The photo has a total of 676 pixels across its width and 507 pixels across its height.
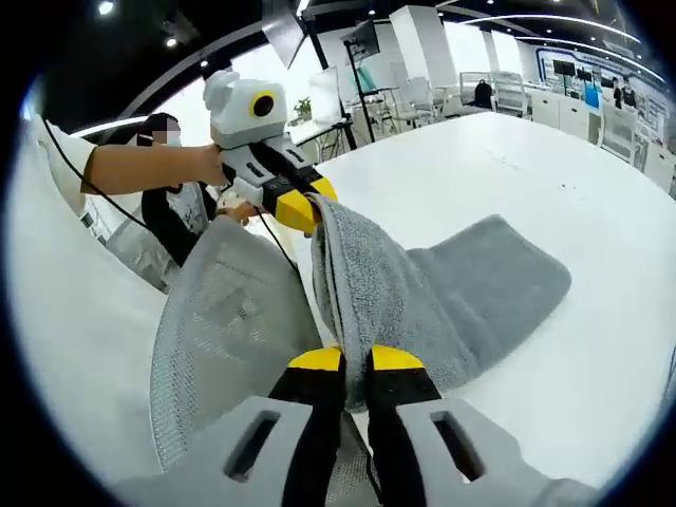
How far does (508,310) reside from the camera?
0.223m

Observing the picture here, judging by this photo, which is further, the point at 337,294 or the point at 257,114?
the point at 257,114

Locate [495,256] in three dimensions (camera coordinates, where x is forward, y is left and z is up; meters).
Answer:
(0.287, -0.221, -0.012)

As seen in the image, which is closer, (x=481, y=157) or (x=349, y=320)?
(x=349, y=320)

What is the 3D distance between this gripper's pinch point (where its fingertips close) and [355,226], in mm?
83

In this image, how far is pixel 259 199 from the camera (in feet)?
0.627

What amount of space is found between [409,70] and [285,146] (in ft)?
16.022

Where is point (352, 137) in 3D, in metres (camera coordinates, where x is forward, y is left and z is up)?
(1.036, -0.014, 0.555)

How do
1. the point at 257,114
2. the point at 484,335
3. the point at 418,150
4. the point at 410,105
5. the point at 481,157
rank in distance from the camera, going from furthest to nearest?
the point at 410,105
the point at 418,150
the point at 481,157
the point at 484,335
the point at 257,114

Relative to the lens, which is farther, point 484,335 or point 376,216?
point 376,216

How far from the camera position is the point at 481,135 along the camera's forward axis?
0.661 metres

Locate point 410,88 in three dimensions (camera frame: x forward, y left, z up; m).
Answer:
(2.907, -0.998, 2.628)

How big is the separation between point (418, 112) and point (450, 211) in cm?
310.1

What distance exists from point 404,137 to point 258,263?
2.530 feet

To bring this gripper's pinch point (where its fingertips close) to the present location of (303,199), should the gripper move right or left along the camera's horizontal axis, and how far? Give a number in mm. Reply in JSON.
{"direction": "left", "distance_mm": 52}

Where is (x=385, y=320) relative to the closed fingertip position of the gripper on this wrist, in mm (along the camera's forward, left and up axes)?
(8, -11, 9)

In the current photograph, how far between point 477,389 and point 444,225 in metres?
0.278

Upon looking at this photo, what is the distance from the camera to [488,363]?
18.7 cm

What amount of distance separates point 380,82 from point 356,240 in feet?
16.919

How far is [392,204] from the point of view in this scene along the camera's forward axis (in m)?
0.472

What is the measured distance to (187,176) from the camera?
0.819 ft

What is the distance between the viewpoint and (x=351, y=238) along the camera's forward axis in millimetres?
159

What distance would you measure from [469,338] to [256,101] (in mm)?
339

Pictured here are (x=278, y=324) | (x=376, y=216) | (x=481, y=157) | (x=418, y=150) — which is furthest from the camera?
(x=418, y=150)

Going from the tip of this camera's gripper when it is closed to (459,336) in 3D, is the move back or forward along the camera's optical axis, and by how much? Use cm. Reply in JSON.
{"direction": "forward", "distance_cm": 9.3}

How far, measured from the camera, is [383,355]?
0.314 feet

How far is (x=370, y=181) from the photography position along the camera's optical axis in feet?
1.938
